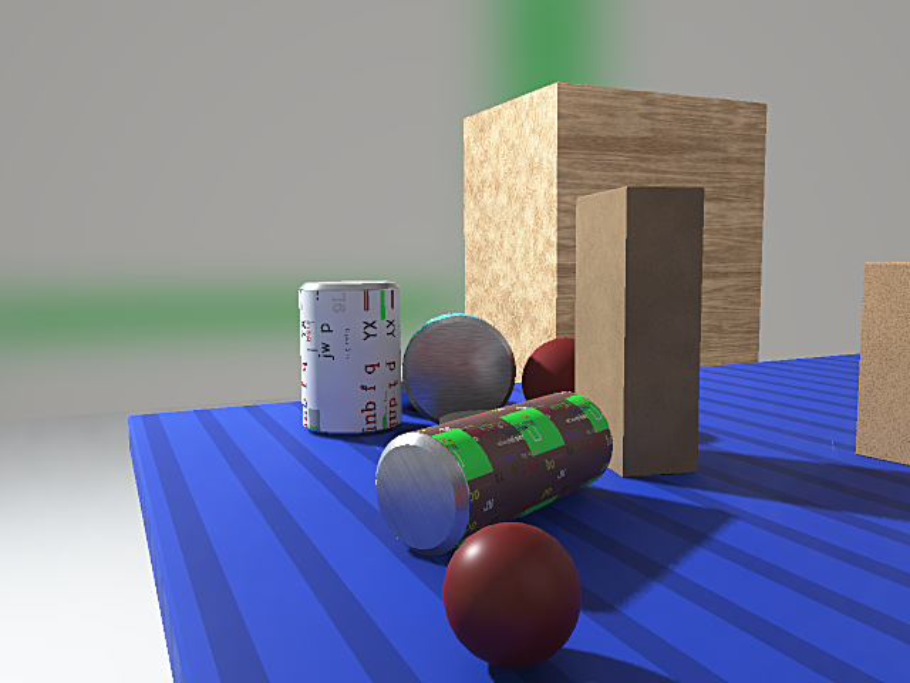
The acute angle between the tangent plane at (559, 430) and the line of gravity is 38 deg.
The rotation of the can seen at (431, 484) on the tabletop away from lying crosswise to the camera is 52 deg.
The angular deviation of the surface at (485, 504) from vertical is 5 deg.
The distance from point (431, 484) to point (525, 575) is 101 mm.
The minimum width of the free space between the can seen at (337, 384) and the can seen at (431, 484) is 147 mm.
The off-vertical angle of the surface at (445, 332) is 1 deg.
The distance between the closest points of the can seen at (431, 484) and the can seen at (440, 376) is 131 mm.
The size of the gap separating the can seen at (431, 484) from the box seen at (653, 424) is 28 mm.
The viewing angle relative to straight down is 84 deg.
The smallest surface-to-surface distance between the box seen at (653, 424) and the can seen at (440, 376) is 68 mm.
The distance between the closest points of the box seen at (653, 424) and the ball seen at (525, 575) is 195 mm.
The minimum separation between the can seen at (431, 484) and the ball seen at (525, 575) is 51 mm.
